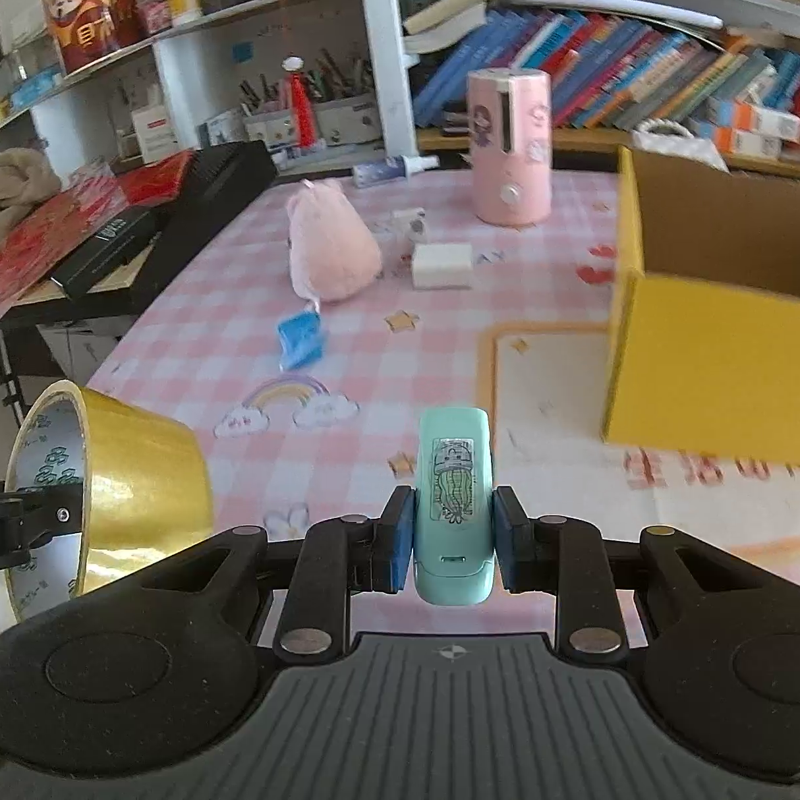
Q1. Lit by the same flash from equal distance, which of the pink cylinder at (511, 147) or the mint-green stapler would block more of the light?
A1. The pink cylinder.

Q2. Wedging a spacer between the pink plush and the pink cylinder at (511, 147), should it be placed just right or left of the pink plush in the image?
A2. Right.

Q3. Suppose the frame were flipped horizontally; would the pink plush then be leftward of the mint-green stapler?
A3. No.

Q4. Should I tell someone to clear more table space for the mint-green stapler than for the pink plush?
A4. No.

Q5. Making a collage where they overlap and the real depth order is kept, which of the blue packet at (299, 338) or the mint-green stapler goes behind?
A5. The blue packet.

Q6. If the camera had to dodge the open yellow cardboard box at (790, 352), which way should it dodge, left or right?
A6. Left.

